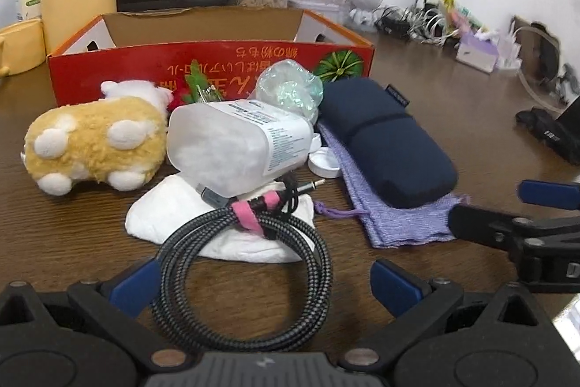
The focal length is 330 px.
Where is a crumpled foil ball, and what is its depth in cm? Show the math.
Location: (290, 89)
Endpoints: (261, 74), (321, 100)
Size in the image = sqrt((321 - 261)**2 + (100 - 74)**2) = 65 px
Real size ~ 5.2 cm
Depth = focal length * real size / size in the image = 330 * 5.2 / 65 = 26.4 cm
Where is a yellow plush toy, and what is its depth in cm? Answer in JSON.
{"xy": [92, 142], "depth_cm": 18.3}
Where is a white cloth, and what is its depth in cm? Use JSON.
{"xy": [162, 214], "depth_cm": 18.9}
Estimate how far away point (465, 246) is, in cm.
19.9
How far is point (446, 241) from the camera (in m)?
0.199
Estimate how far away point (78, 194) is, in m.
0.210
